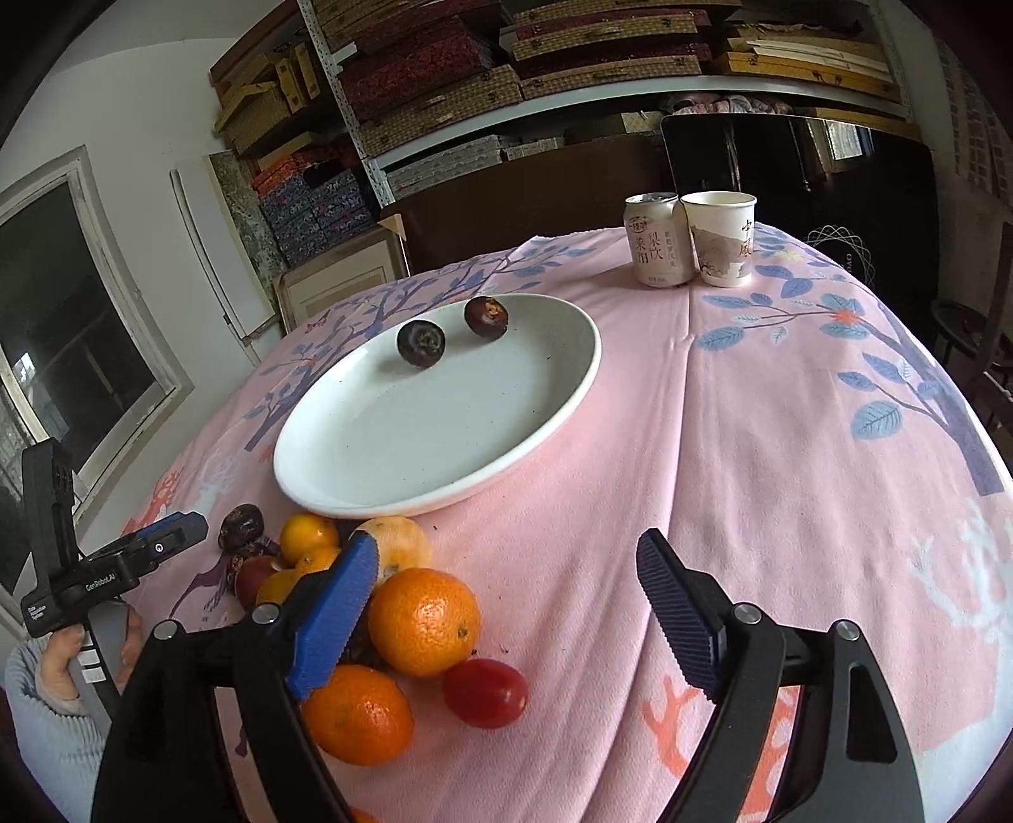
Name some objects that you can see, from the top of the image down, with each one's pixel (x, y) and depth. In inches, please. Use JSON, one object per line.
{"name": "patterned storage box", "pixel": [459, 111], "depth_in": 33.7}
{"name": "patterned storage box", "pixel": [541, 145], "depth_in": 37.1}
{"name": "patterned storage box", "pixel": [486, 152], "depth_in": 38.9}
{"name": "white paper cup", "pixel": [721, 223], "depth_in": 10.4}
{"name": "dark brown chestnut", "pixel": [487, 317], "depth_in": 12.9}
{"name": "dark brown chestnut", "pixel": [421, 343], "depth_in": 13.0}
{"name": "white oval plate", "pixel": [378, 433], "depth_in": 11.3}
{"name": "dark brown chestnut", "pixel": [242, 526], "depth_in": 9.3}
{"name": "pale yellow fruit", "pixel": [402, 544], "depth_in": 6.6}
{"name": "red cherry tomato", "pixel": [487, 694], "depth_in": 4.4}

